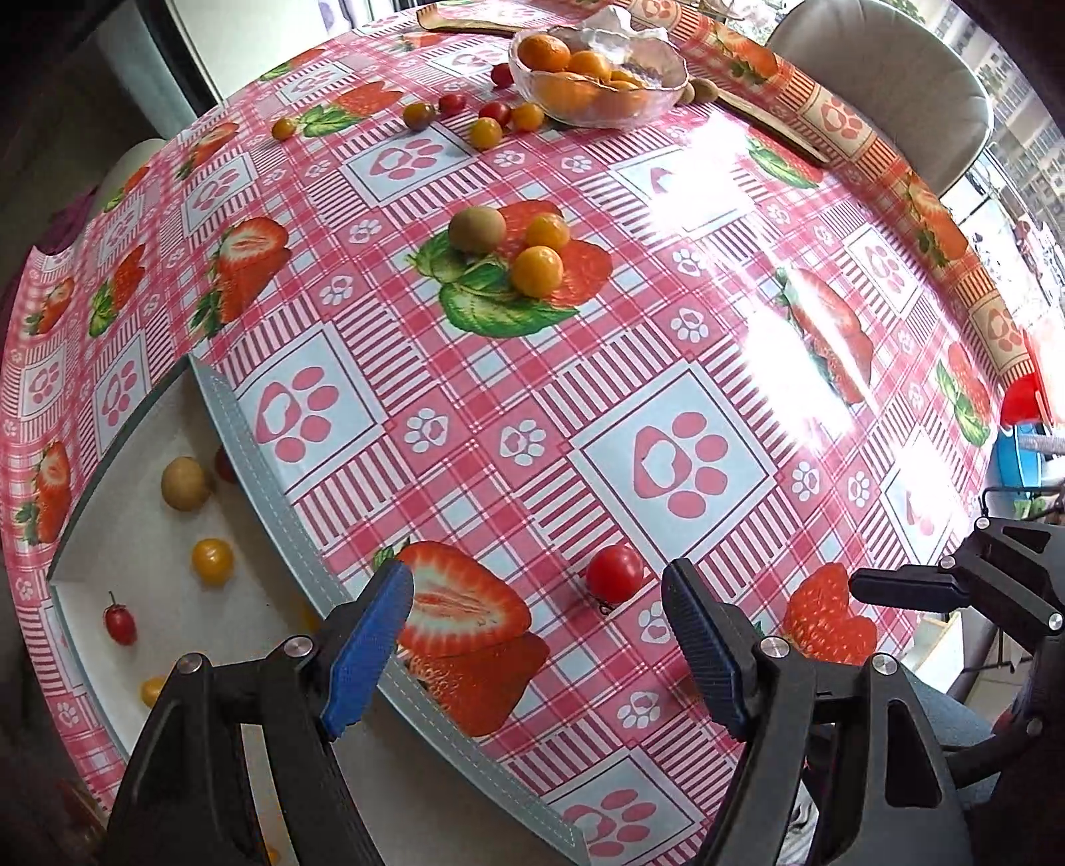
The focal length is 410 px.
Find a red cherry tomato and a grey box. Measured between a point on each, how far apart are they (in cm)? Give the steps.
Red cherry tomato: at (614, 573), depth: about 14.3 cm
Grey box: at (280, 487), depth: about 15.9 cm
Difference across the image: about 14.6 cm
Depth difference = 15.9 - 14.3 = 1.6 cm
Distance = sqrt(difference across the image^2 + depth difference^2) = sqrt(14.6^2 + 1.6^2) = 14.7 cm
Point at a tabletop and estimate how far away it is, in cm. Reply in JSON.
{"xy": [600, 374], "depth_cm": 17.5}
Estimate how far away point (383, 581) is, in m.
0.098
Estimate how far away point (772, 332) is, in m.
0.183
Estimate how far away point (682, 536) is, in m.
0.161
